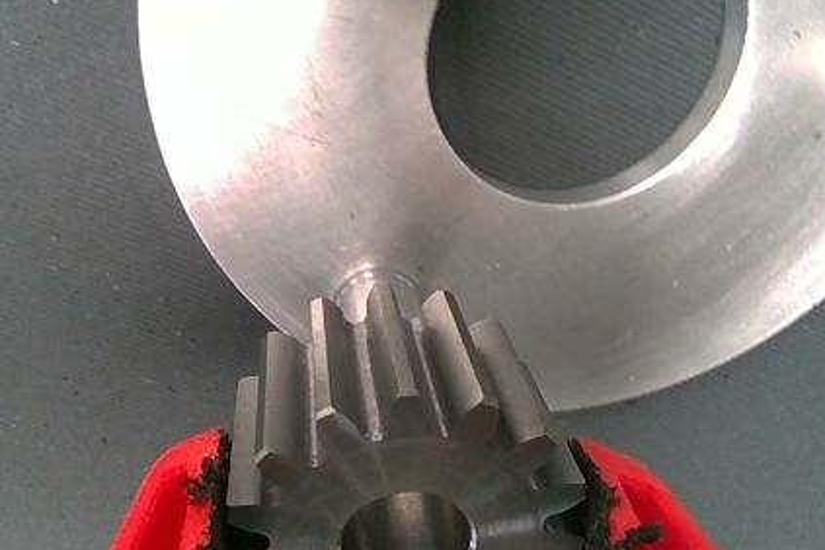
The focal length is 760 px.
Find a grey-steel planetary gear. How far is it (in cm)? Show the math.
Pixel: (404, 472)
Opposite edges: (231, 471), (578, 471)
Apparent span = 578 − 231 = 347 px
True span ≈ 3.9 cm
Distance = focal length × true span ÷ apparent span = 760 × 3.9 ÷ 347 = 8.5 cm
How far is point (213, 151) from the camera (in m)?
0.12
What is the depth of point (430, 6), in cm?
11.3
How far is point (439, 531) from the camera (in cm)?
9.1
